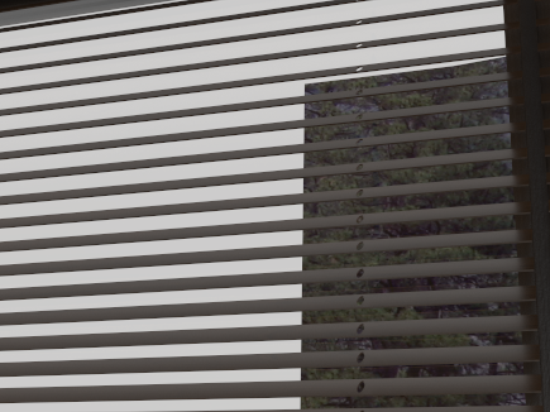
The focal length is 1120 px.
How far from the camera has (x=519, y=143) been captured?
4.70 ft

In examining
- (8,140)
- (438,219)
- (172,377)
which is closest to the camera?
(438,219)

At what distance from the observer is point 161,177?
5.14 ft

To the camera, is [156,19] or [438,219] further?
[156,19]

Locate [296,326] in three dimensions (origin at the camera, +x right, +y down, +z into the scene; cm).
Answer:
(3, 15, 138)

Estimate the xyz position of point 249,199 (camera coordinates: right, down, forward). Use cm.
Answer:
(-3, -1, 146)

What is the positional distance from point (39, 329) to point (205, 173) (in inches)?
12.4

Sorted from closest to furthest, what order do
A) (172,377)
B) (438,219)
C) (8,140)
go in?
(438,219), (172,377), (8,140)

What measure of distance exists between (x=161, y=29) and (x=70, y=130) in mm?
208

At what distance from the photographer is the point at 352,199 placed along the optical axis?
4.59ft

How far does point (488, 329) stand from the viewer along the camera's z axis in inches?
51.2

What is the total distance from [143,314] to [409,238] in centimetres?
35

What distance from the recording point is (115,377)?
1.47 m

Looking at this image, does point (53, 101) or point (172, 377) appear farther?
point (53, 101)

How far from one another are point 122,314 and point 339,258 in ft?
0.95

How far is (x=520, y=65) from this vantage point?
4.83 feet

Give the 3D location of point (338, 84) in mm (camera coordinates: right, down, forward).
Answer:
(84, -166, 1548)

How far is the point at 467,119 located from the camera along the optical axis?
148 cm

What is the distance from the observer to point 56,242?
1.50 m

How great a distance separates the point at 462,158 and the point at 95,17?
0.57 meters

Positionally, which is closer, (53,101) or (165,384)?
(165,384)

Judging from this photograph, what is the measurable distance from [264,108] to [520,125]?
12.6 inches

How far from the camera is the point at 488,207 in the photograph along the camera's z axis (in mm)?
1371
